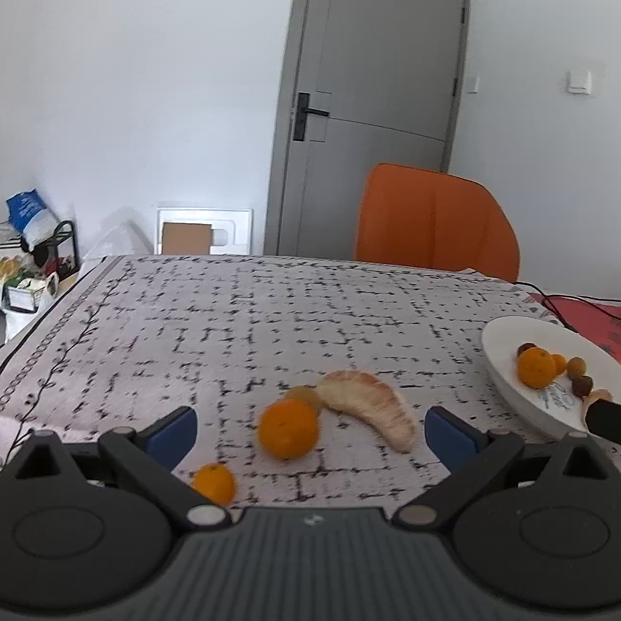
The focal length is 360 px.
Say the depth of the peeled segment at x=355, y=393. In mm, please. Format: JSON Answer: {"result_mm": 267}
How far does the camera sit from the white plate at x=549, y=335 in mm? Format: JSON Answer: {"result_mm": 362}
Camera distance of the small orange at x=287, y=428 in mm? Format: JSON Answer: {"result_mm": 211}
How much jaw opening does the small orange at x=287, y=428 require in mm? Format: JSON Answer: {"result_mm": 38}
How long would a straight line from the white plate at x=549, y=335 to the small orange at x=287, y=428 be in mm? Format: JSON Answer: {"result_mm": 334}
